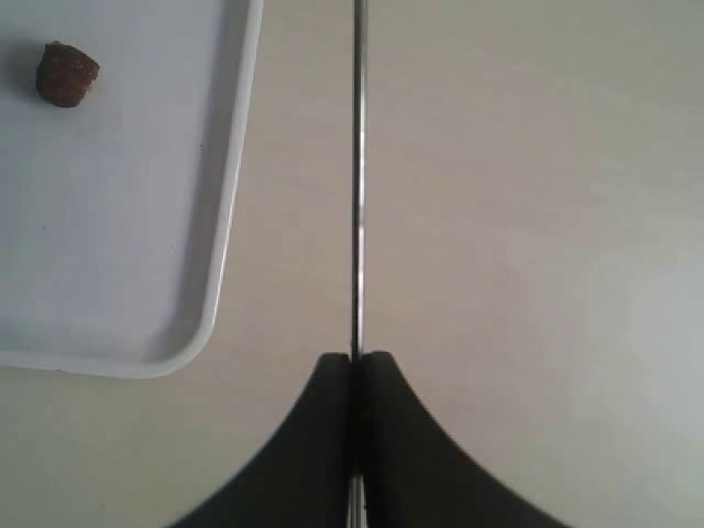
(1) Say the depth of the spot at pixel (678, 130). A rough figure will do. Tell me briefly.
Solution: 298 mm from the camera.
(2) Say the depth of the spot at pixel (96, 267). A rough figure will do. Tell me briefly.
Solution: 248 mm from the camera.
(3) Say the depth of the spot at pixel (367, 483). A rough figure will do. Tell me briefly.
Solution: 101 mm from the camera.
